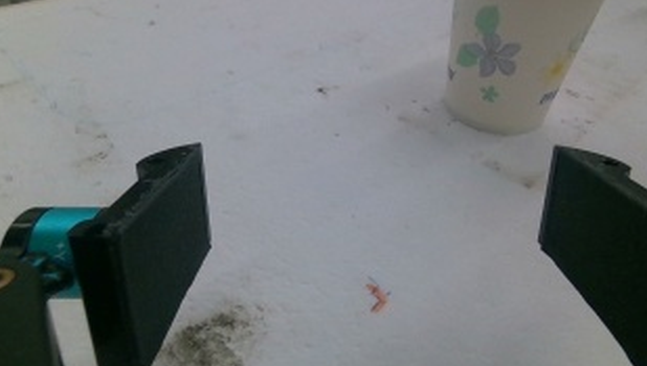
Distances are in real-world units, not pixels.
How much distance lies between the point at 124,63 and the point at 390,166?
0.591 feet

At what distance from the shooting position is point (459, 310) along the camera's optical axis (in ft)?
0.485

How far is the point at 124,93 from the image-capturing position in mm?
250

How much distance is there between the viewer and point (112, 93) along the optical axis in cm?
24.9

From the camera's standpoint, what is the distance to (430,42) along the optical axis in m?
0.310

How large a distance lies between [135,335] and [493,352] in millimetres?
107

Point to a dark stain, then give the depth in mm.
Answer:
(210,341), 139 mm

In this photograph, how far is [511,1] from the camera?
0.596 feet

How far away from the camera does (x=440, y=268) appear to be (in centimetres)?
16.1

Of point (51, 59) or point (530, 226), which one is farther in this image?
point (51, 59)

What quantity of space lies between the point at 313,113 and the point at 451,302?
12.4 cm

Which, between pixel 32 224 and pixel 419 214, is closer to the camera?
pixel 32 224

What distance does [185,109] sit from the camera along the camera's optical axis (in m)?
0.238

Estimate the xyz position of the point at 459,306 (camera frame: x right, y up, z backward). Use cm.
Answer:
(4.5, -4.0, -14.9)

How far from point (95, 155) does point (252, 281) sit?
0.343 feet

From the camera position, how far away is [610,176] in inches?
3.21

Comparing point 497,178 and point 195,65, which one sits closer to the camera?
point 497,178

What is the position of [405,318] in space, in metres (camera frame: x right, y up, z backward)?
(0.026, -0.043, -0.145)
